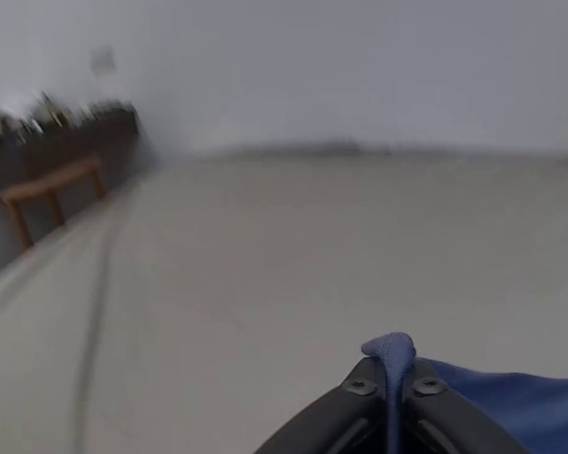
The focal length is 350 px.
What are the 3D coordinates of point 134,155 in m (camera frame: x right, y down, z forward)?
(-0.756, -0.333, 1.668)

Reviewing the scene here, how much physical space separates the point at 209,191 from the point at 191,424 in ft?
2.564

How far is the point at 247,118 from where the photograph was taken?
4.424 feet

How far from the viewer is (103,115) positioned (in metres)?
1.436

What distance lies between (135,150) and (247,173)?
2.675 ft

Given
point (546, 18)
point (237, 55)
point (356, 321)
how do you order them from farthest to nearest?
point (237, 55), point (546, 18), point (356, 321)

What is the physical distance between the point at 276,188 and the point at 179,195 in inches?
12.32

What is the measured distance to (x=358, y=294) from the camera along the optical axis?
1.696 feet

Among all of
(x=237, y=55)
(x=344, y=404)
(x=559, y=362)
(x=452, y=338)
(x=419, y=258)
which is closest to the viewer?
(x=344, y=404)

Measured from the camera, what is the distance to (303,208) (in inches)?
32.98

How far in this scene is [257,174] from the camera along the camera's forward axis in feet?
3.769

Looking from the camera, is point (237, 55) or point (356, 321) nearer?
point (356, 321)

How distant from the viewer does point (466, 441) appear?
5.8cm

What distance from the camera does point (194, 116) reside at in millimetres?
1436

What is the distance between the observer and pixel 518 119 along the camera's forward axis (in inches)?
37.44

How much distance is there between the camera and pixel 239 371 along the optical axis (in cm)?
42.5

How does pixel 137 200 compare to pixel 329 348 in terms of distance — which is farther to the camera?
pixel 137 200

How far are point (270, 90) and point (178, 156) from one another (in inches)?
21.92

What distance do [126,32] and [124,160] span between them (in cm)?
61.8

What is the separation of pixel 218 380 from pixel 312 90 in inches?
41.14

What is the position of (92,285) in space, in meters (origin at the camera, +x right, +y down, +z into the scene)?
(-0.399, 0.118, 0.670)

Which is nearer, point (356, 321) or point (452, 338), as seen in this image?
point (452, 338)

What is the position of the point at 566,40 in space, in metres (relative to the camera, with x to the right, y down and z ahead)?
(0.871, -0.623, 0.761)
